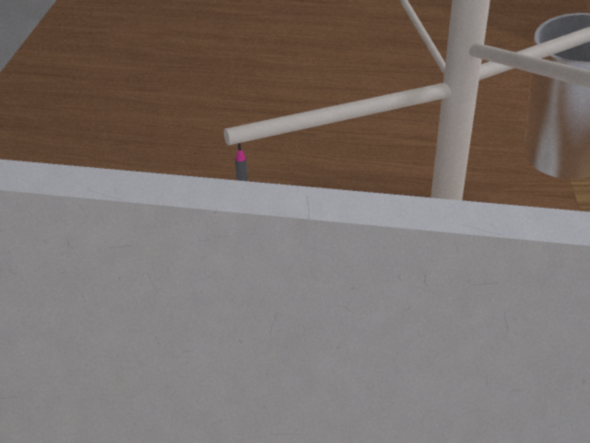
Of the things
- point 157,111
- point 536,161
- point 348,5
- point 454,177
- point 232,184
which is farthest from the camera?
point 348,5

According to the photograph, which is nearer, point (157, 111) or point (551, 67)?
point (551, 67)

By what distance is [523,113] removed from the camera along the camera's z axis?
906 millimetres

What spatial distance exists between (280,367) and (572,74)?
0.235 m

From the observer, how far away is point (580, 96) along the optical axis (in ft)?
2.097

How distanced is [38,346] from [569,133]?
43.3 centimetres

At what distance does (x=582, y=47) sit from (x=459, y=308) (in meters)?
0.403

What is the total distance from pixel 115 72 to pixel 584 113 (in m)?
0.548

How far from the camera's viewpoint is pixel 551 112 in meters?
0.660

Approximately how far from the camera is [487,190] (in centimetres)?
81.3

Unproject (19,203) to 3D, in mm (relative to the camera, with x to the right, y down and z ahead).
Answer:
(-117, -8, 364)

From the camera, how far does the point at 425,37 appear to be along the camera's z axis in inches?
24.91

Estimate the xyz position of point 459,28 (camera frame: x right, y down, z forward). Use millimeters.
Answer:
(109, -128, 568)

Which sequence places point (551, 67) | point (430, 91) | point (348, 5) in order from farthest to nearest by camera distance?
point (348, 5), point (430, 91), point (551, 67)

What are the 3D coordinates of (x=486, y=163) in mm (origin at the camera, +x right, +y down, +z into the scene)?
(188, -57, 843)

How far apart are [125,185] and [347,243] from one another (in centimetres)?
9.6

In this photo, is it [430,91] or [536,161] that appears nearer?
[430,91]

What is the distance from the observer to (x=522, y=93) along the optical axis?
36.72 inches

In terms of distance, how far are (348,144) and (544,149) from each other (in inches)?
9.28

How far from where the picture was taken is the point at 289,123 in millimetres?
560

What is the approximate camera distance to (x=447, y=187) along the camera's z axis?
65.7cm

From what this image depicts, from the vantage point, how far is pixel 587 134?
2.171 feet
